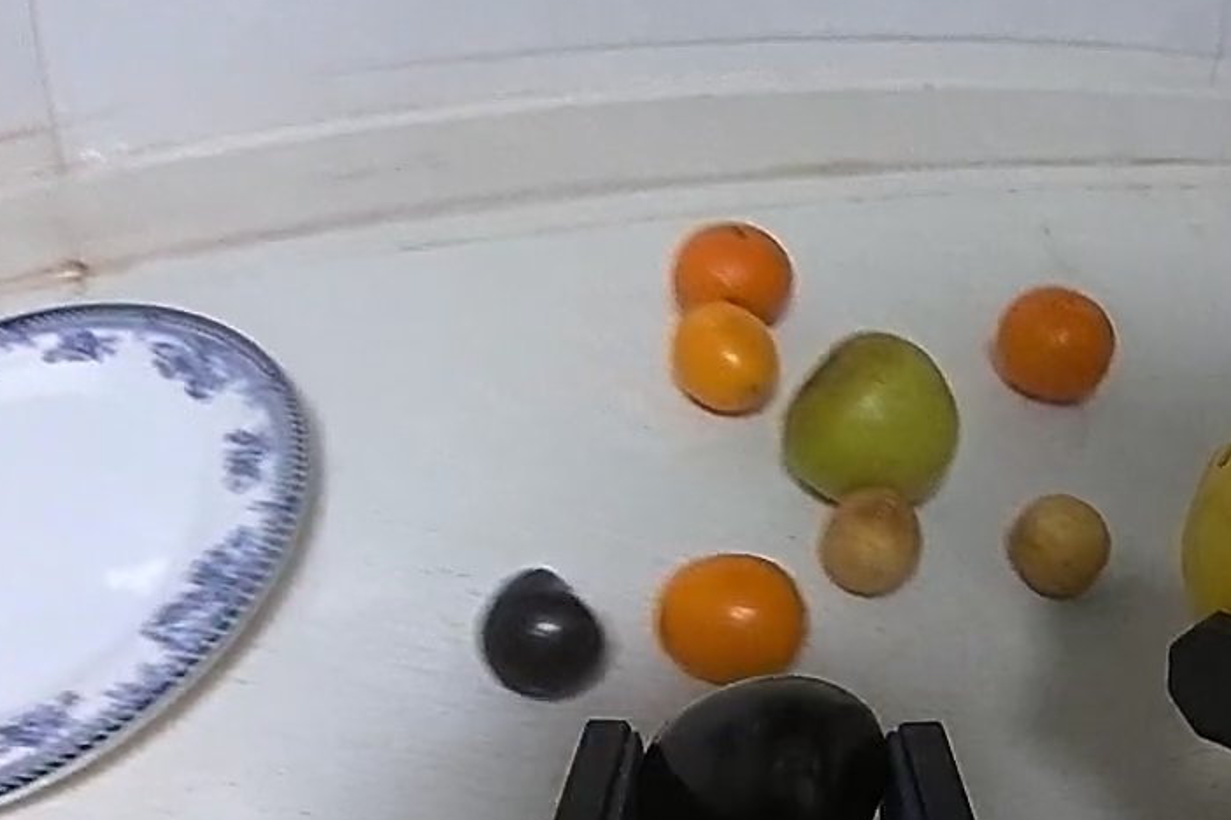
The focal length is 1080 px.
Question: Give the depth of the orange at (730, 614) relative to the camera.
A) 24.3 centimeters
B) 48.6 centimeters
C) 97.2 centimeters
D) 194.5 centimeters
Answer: A)

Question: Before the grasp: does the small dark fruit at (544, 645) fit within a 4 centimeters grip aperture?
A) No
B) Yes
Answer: B)

